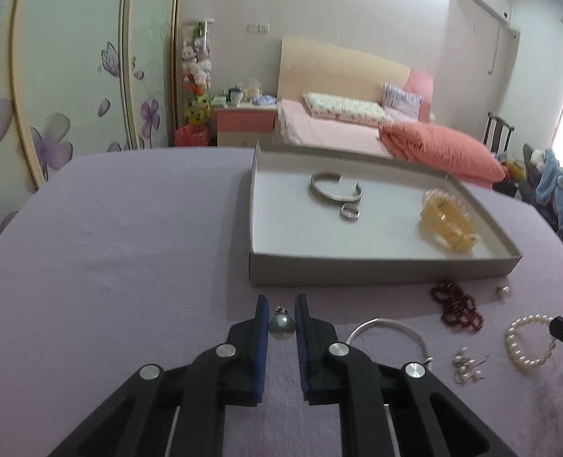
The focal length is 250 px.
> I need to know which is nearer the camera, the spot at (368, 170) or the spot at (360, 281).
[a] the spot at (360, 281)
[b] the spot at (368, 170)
[a] the spot at (360, 281)
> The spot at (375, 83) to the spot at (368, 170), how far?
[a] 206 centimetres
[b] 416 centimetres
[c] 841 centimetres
[a] 206 centimetres
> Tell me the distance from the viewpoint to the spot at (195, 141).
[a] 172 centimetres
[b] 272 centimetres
[a] 172 centimetres
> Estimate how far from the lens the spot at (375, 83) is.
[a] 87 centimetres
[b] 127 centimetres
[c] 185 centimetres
[c] 185 centimetres
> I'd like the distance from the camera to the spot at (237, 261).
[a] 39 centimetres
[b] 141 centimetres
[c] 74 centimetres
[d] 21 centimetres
[d] 21 centimetres
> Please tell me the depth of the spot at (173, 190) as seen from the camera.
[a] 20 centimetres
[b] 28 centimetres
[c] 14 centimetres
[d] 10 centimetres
[b] 28 centimetres
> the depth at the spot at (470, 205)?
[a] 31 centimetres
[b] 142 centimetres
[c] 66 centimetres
[a] 31 centimetres
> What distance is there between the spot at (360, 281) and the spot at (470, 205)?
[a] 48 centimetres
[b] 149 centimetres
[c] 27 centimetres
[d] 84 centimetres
[c] 27 centimetres
